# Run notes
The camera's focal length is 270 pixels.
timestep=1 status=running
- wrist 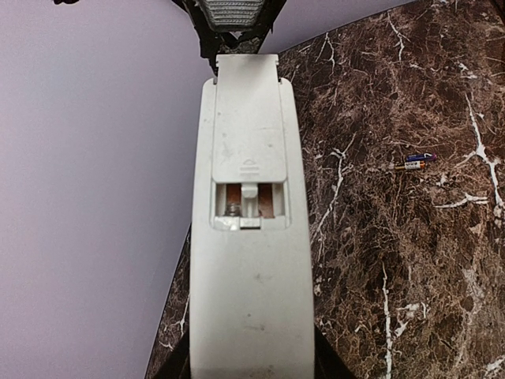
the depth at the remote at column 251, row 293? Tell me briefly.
Estimated at 70 millimetres.
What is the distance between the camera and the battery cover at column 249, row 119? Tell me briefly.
Maybe 91 millimetres.
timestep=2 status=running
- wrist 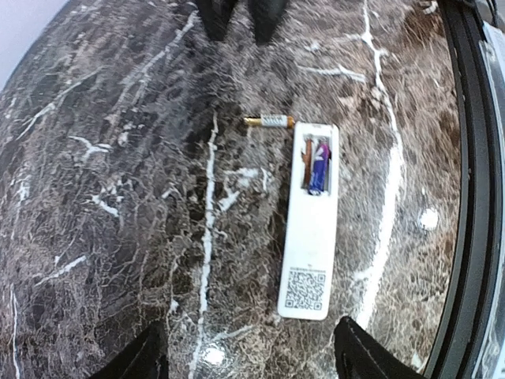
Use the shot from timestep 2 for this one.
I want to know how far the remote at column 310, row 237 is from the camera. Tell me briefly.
I'd say 183 millimetres.
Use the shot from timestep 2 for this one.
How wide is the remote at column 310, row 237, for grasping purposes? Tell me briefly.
Somewhere near 35 millimetres.
